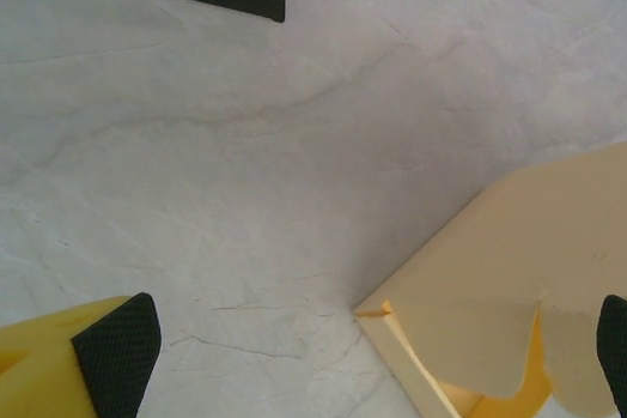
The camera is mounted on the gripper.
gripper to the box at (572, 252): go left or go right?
Right.
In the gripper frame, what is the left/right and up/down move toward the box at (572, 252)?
Right by 8.6 cm, then down by 5.9 cm.
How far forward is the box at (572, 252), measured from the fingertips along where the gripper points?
9.4 cm.
